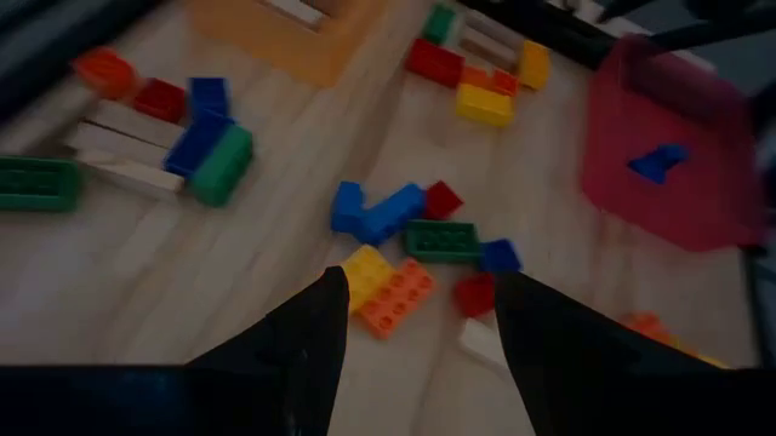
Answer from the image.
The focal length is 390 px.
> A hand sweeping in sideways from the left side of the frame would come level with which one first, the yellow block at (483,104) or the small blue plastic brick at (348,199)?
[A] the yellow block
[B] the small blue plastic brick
[B]
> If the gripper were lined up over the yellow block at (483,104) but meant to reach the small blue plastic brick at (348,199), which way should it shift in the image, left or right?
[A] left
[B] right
[A]
